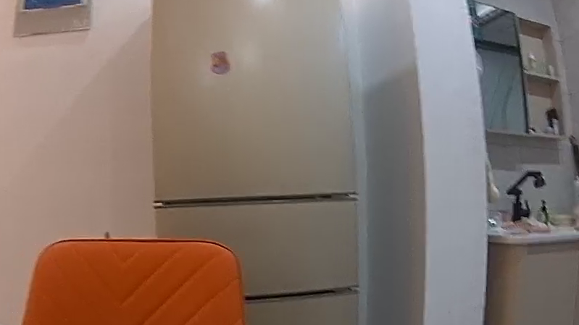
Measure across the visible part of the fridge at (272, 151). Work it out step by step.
True span ~ 51.0 cm
Edges: (154, 156), (353, 149)
Apparent span = sqrt((353 - 154)**2 + (156 - 149)**2) = 199 px
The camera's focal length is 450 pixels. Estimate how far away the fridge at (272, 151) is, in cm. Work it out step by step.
Distance from the camera = focal length * true span / apparent span = 450 * 51.0 / 199 = 115.3 cm
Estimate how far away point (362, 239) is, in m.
1.705
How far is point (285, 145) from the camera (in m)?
1.104
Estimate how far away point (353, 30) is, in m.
1.645
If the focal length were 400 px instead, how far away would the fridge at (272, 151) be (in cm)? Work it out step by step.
Distance from the camera = focal length * true span / apparent span = 400 * 51.0 / 199 = 102.5 cm
